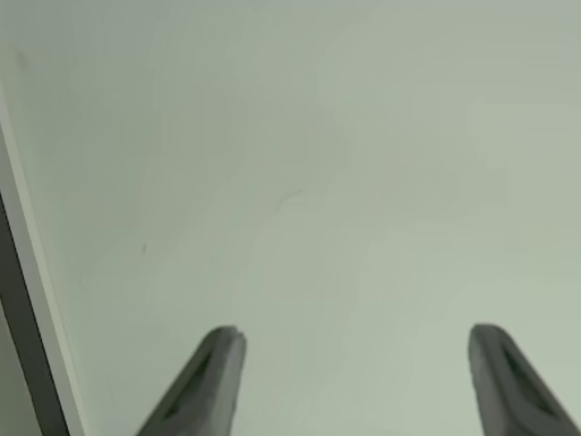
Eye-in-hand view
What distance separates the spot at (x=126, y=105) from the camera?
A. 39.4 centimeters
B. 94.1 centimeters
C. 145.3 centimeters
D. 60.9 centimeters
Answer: D. 60.9 centimeters
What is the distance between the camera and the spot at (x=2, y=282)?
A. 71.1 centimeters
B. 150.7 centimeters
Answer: A. 71.1 centimeters
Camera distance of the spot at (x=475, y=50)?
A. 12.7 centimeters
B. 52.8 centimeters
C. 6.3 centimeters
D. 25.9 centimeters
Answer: B. 52.8 centimeters
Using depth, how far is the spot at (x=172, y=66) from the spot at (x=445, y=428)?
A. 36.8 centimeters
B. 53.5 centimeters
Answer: B. 53.5 centimeters
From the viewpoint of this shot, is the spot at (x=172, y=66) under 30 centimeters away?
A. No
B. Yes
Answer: A. No
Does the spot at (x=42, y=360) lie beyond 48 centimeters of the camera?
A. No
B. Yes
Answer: B. Yes
